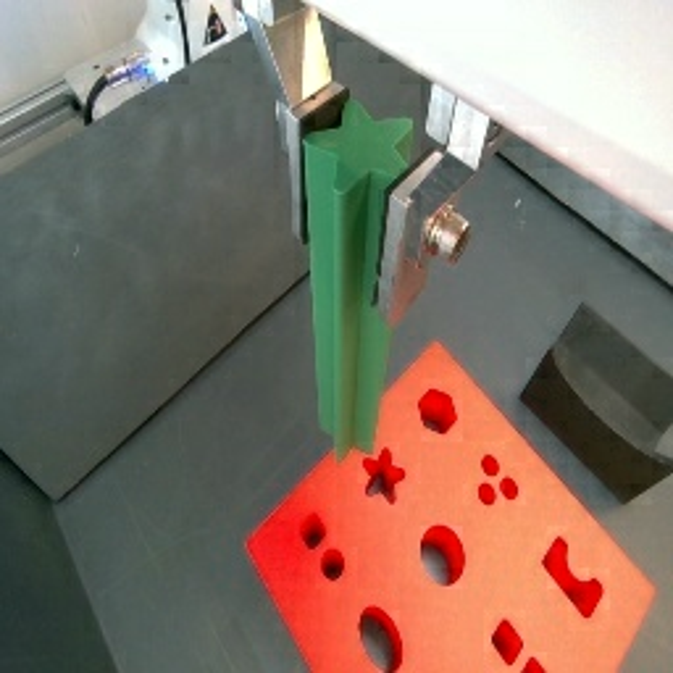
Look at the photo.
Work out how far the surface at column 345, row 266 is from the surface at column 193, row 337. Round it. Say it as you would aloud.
Thirty-three centimetres
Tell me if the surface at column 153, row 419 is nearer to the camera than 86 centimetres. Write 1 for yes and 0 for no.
1
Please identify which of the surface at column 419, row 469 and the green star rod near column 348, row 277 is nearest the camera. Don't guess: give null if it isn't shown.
The green star rod near column 348, row 277
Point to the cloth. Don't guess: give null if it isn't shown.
null
